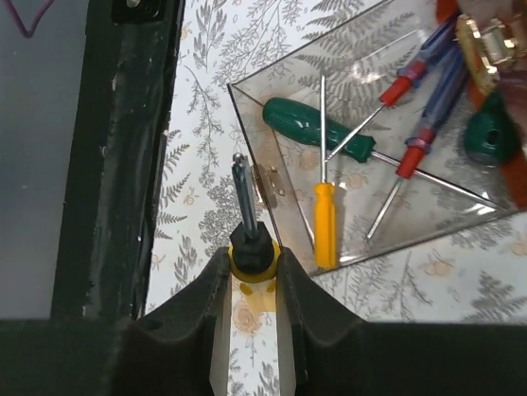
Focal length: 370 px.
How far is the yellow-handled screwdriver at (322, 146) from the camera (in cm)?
28.9
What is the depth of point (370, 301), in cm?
30.0
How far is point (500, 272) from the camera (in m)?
0.266
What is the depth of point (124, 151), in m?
0.409
